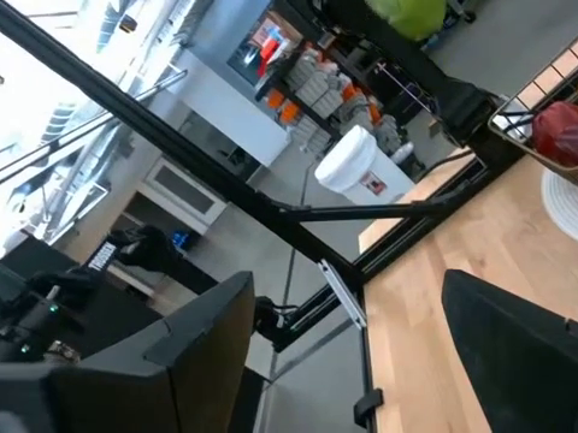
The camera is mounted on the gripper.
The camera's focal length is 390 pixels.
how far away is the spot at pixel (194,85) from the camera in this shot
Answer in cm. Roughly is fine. About 550 centimeters.
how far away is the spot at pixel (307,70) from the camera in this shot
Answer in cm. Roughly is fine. About 259 centimeters.
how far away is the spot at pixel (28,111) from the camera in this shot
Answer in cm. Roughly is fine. About 383 centimeters.
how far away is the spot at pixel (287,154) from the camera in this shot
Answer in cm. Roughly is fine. About 575 centimeters.
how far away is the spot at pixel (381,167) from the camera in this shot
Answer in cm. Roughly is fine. About 242 centimeters.
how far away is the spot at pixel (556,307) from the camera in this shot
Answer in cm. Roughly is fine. About 42 centimeters.
